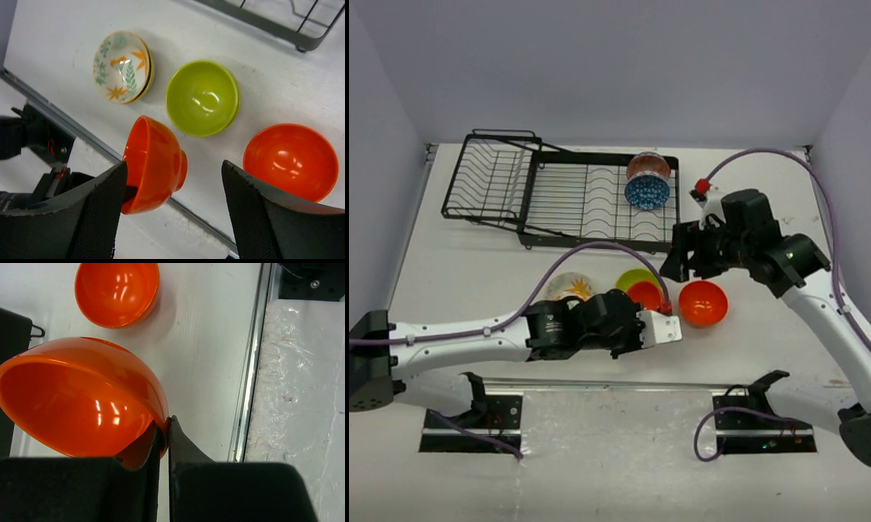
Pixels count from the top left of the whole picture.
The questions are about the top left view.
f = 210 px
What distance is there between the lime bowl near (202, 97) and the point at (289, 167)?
16.4 centimetres or so.
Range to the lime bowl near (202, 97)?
It's roughly 34.2 centimetres from the lens.
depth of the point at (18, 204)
It's 18.5 centimetres away.
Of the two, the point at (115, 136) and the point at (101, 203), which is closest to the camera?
Looks like the point at (101, 203).
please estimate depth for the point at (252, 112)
Maybe 33.6 centimetres.
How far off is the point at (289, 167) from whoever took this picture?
Depth: 29.5 centimetres.
